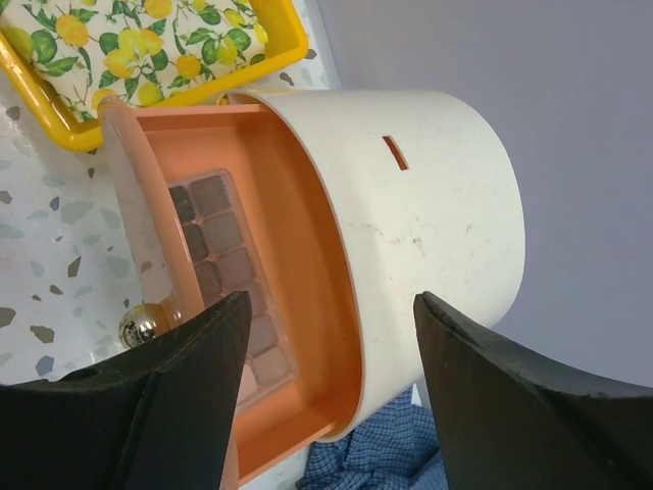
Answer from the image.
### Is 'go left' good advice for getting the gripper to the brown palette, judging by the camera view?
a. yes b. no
a

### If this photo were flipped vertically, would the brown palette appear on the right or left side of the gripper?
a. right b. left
b

